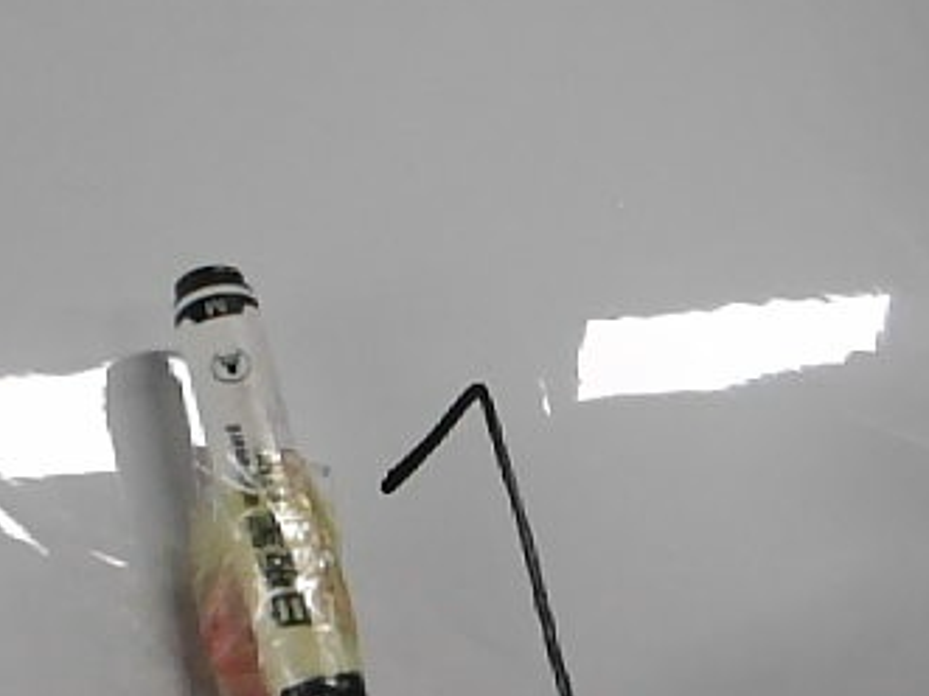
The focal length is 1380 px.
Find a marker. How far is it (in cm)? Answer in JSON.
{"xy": [270, 585], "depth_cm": 23.3}
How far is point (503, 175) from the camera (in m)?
0.354
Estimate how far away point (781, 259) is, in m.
0.415
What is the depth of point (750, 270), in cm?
40.3
